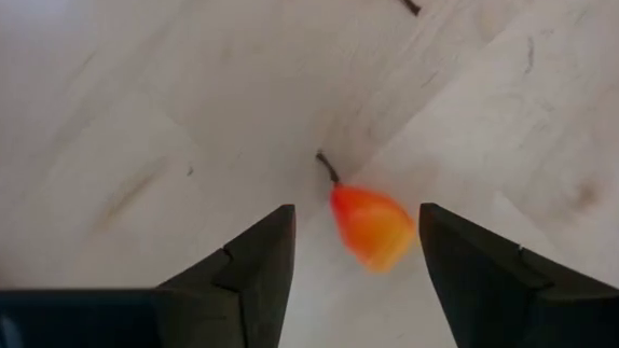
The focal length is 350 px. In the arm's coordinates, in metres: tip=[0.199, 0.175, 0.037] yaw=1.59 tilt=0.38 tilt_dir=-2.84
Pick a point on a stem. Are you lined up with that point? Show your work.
Stem: pixel (333, 174)
Going straight down, the gripper lands at: (357, 206)
Gap right in the image ≈ -0.010 m
Gap up in the image ≈ 0.011 m
Image right, in the arm's axes = (cos(yaw), sin(yaw)) = (cos(1.59), sin(1.59)) = (-0.019, 1.000)
Image up, in the arm's axes = (-sin(yaw), cos(yaw)) = (-1.000, -0.019)
Move = gap right * image right + gap up * image up = -0.010 * (-0.019, 1.000) + 0.011 * (-1.000, -0.019) = (-0.011, -0.010) m
Target = tip + move = (0.199, 0.175) + (-0.011, -0.010) = (0.188, 0.165) m
Distance to move = sqrt((-0.011)^2 + (-0.010)^2) = 0.015 m
Lined up (within 0.02 m)? 0.015 < 0.02, so yes
